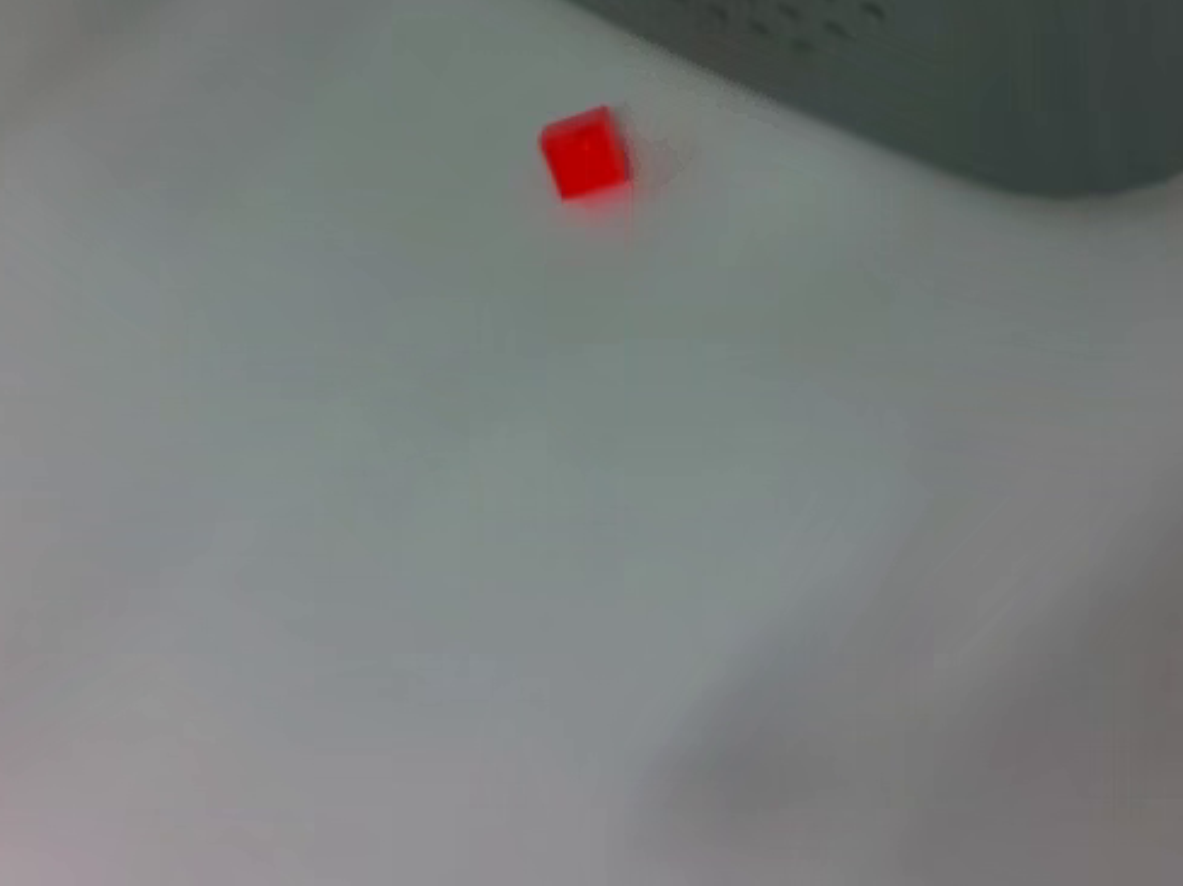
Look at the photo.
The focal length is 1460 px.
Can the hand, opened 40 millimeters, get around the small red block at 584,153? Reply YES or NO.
YES
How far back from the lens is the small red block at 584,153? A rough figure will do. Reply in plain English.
The depth of the small red block at 584,153 is 322 millimeters.
